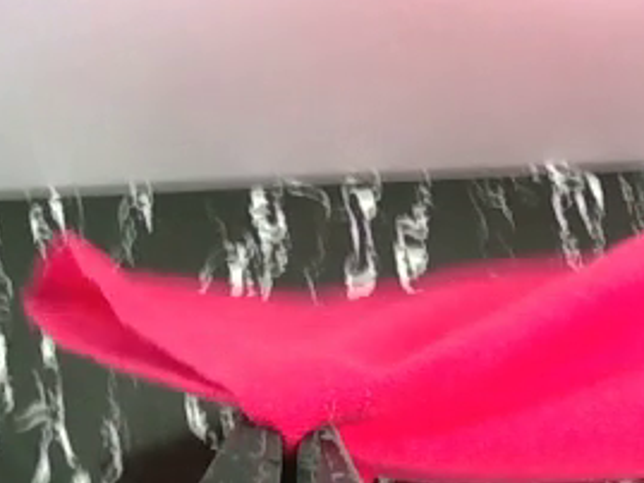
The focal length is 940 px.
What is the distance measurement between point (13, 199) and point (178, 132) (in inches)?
5.73

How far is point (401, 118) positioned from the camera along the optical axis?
26.79 inches

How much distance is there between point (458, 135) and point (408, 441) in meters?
0.561

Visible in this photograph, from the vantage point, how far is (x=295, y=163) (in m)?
0.714

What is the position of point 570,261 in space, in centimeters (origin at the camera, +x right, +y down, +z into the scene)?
(18.3, 1.6, 69.3)

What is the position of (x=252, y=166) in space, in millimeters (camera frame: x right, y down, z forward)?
(-53, -56, 713)

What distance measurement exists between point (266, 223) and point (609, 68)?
0.872ft

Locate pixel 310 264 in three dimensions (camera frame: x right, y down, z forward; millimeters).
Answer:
(-9, 18, 685)

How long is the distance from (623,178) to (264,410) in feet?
2.128

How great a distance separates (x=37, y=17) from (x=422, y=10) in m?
0.237

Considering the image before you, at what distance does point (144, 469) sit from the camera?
59.0 centimetres

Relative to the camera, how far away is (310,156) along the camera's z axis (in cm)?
70.7

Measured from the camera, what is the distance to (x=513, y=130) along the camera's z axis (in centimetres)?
70.2

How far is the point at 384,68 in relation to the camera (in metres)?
0.638

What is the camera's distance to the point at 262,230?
2.299 ft

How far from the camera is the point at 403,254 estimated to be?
693 millimetres

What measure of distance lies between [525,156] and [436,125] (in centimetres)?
8.5

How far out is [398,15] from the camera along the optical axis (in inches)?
23.64
